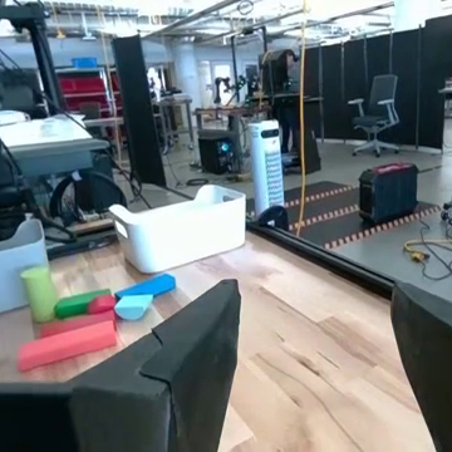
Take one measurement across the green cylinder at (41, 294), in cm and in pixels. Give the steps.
True size ≈ 6.6 cm
Edge pixels: (33, 267), (49, 320)
Size in pixels = √((49 − 33)² + (320 − 267)²) = 55 px
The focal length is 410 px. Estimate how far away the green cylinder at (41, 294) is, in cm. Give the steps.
Depth = focal length × true size ÷ size in pixels = 410 × 6.6 ÷ 55 = 49.2 cm
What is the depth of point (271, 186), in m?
2.29
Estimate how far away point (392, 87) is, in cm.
491.9
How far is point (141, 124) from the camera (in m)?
2.25
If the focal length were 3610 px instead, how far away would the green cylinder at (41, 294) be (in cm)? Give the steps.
Depth = focal length × true size ÷ size in pixels = 3610 × 6.6 ÷ 55 = 433.2 cm
